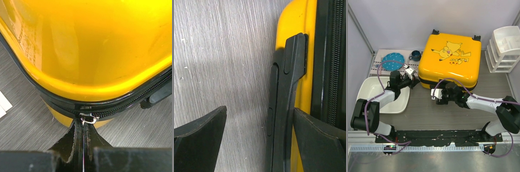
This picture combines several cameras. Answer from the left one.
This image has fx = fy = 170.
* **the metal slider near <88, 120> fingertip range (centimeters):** 1.5
